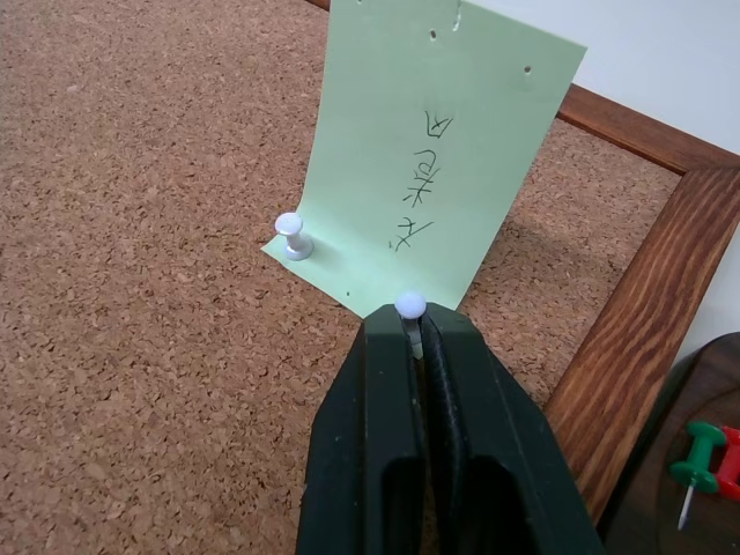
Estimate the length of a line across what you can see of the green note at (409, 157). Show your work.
Real size ≈ 4.8 cm
Edges: (318, 121), (513, 198)
Size in pixels = √((513 - 318)² + (198 - 121)²) = 210 px
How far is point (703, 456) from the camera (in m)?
0.092
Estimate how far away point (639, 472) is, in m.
0.091
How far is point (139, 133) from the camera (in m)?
0.143
